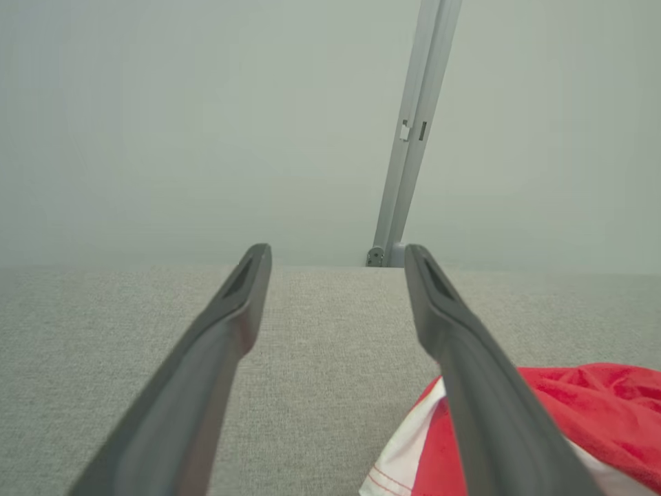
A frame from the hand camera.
Seen from the camera, which is farther off, point [199, 27] or the metal post at [413, 131]?
Answer:
metal post at [413, 131]
Guess how far point [71, 163] is from the lens. Answer in inches. Digits only.
Answer:
21.8
Find the depth of point [471, 31]. Answer in inches. Digits only.
Answer:
21.7
Camera distance of point [43, 448] (inches)? Digits only.
Answer:
7.3
I need to know: is point [327, 226] over 10 inches from the camera? Return a boolean.
Answer:
true
I'd like the distance from the camera to point [570, 110]. Answer in inches. Digits only.
Answer:
25.2
